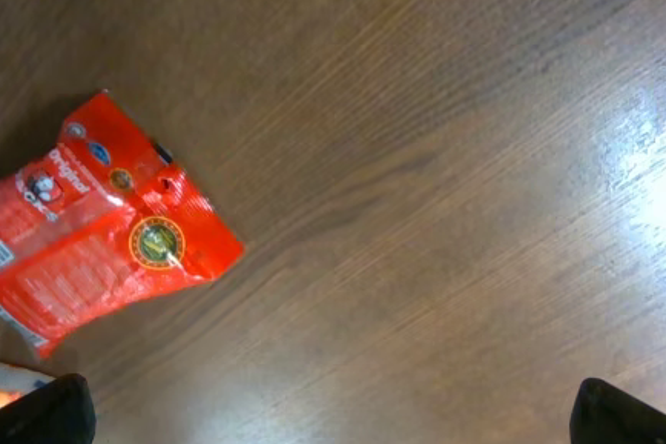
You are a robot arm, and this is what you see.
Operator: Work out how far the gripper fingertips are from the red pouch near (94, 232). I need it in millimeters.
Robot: 202 millimeters.
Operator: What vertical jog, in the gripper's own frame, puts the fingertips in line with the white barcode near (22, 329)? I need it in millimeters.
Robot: 107 millimeters down.
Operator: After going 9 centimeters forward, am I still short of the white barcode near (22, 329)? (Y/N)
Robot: Y.
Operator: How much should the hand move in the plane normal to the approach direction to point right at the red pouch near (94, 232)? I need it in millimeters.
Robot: 122 millimeters left; 40 millimeters down.
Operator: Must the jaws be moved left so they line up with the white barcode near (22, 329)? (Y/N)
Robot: Y.
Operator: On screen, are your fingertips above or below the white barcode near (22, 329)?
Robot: Below.
